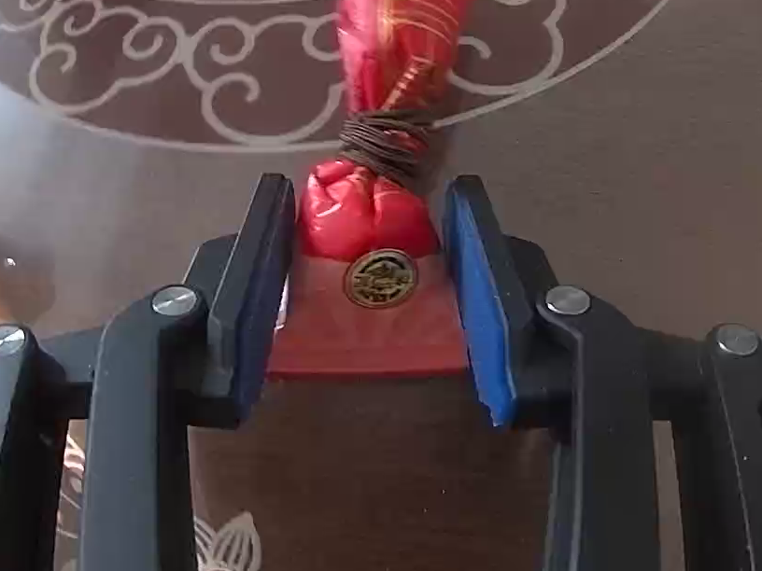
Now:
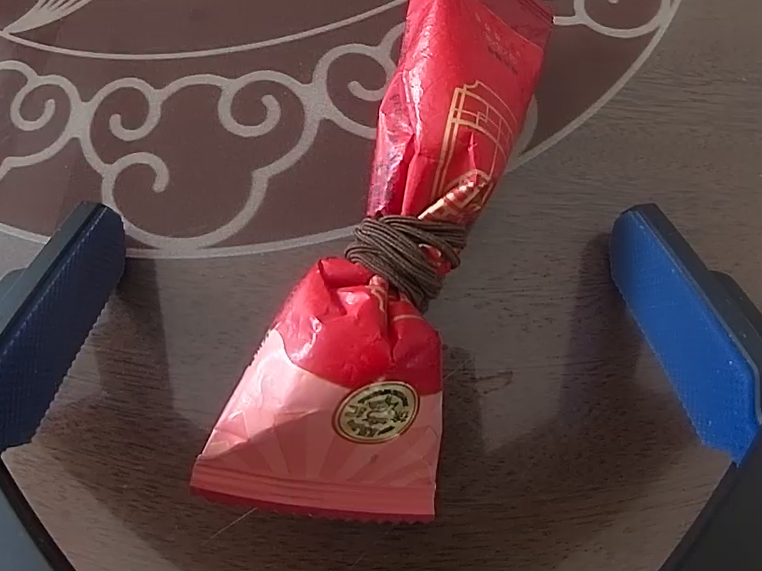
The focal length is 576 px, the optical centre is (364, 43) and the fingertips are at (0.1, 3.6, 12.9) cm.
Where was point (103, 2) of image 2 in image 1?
out of view
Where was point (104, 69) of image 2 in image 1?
[205, 11]
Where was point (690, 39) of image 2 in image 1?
out of view
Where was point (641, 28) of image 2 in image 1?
out of view
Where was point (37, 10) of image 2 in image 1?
out of view
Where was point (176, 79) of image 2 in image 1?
[268, 19]
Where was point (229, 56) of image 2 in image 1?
[311, 1]
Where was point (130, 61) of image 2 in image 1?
[227, 5]
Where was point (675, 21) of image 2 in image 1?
out of view
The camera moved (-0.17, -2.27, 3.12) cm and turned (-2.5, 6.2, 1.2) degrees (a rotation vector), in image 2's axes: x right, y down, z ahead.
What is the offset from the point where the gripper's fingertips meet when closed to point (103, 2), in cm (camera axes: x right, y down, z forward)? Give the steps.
Same point in image 1: out of view, so can't triangulate
Estimated depth ≈ 14.9 cm
Right of the camera ≈ -7.3 cm
Down from the camera ≈ -1.2 cm
Offset = (right, down, depth) - fingertips = (-7.3, -1.2, 14.9) - (0.1, 3.6, 12.9) = (-7.4, -4.8, 2.0) cm
Between the fingers? no
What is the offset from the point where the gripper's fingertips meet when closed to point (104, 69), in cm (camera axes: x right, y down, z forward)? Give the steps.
Same point in image 1: (205, 11)
Lens distortion: noticeable, but triangulation still works here
Corrected for the turn = (205, 11) rotated by (2.5, -6.2, -1.2) degrees = (134, -12)
Disparity in y = -12 - 69 = -81 px
Pixels from centre = -12 - 43 = -55 px
Depth = (focal length · move down - pixels from centre · move ahead) / disparity = (576 · (-2.27) - (-55) · 3.12) / (-81) = (-1307.52 - (-171.6)) / (-81) = -1135.92 / (-81) = 14.0 cm
Right of the camera ≈ -6.9 cm
Down from the camera ≈ 0.7 cm
Offset = (right, down, depth) - fingertips = (-6.9, 0.7, 14.0) - (0.1, 3.6, 12.9) = (-7.0, -2.9, 1.1) cm
Between the fingers? no
